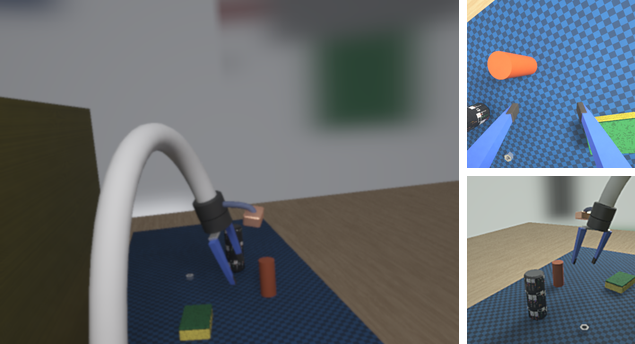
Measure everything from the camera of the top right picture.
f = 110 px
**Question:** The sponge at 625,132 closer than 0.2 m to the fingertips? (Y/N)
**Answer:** Y

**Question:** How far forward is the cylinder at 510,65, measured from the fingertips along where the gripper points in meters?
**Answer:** ~0.021 m

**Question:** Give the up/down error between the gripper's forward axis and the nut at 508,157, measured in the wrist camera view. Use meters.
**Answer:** 0.209 m down

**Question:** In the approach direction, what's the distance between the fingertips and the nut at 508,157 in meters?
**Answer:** ~0.068 m

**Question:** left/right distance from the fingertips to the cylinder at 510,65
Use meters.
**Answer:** 0.051 m to the left

